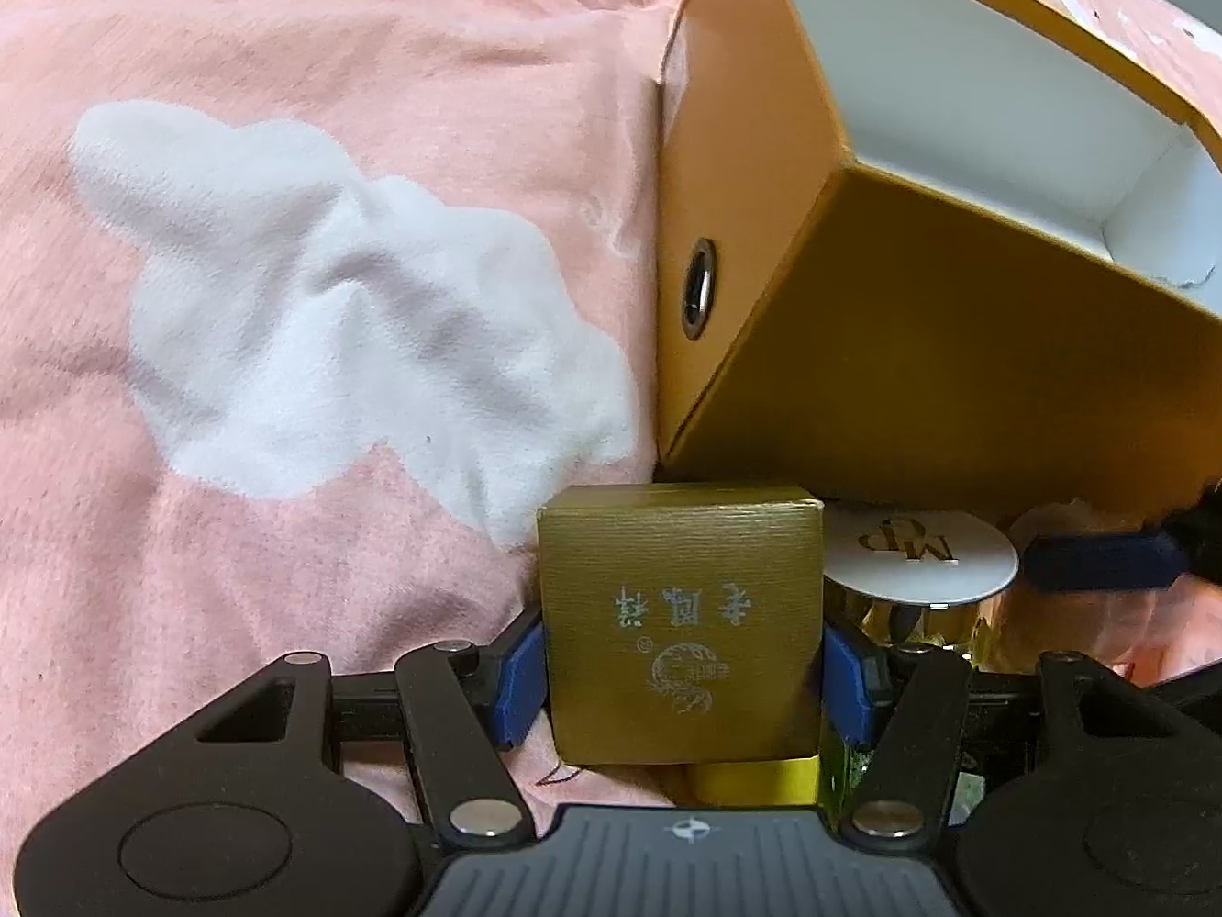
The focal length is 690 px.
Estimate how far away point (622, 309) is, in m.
0.205
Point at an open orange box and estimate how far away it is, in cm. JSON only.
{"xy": [961, 355], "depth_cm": 13.9}
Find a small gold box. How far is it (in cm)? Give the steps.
Pixel: (683, 631)
Edges: (546, 627), (822, 622)
Size in pixels = sqrt((822 - 546)^2 + (627 - 622)^2) = 276 px
Actual size: about 5.2 cm
Distance = focal length * actual size / size in pixels = 690 * 5.2 / 276 = 13.0 cm
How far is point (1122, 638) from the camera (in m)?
0.160
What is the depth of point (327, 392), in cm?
12.5
